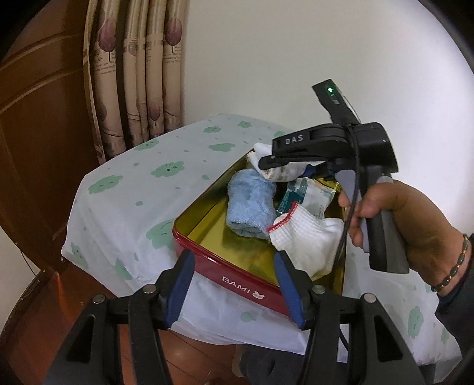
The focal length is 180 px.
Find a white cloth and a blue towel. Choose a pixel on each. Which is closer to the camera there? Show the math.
White cloth: pixel (308, 238), depth ≈ 18.6 cm
Blue towel: pixel (251, 211), depth ≈ 21.2 cm
Depths: 18.6 < 21.2
Closer: white cloth
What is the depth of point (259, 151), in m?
0.253
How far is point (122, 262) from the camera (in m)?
0.216
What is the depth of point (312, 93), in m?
0.472
